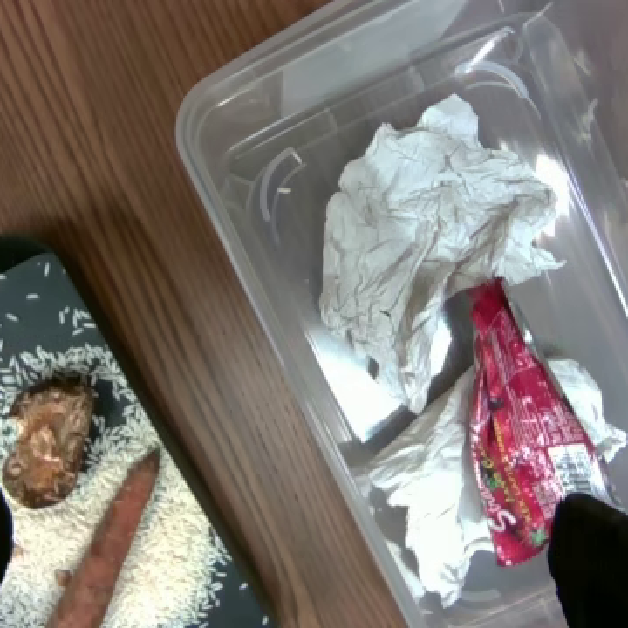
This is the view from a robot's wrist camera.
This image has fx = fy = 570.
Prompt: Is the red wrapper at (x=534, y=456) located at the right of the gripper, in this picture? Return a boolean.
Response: True

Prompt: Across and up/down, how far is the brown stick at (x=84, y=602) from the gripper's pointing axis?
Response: 100 mm to the left / 185 mm down

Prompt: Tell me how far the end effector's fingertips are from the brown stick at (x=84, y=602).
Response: Around 244 mm

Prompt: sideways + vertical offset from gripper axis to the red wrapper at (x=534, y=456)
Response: 122 mm to the right / 109 mm down

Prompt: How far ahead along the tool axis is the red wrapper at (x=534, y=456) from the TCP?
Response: Around 145 mm

